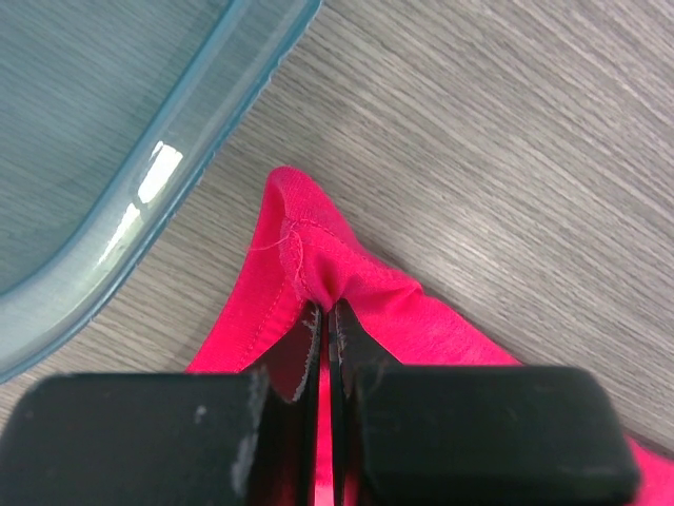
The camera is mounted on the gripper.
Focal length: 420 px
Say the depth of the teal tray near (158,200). From the viewpoint of this photo, the teal tray near (158,200) is 7.2 cm away.
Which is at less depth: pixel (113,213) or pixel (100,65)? Pixel (113,213) and pixel (100,65) differ in depth, and the closer of them is pixel (113,213).
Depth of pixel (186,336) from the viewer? Along the camera's viewing axis, pixel (186,336) is 16.4 cm out.
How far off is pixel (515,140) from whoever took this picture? Measured from the camera, pixel (515,140) is 15.4 cm away.
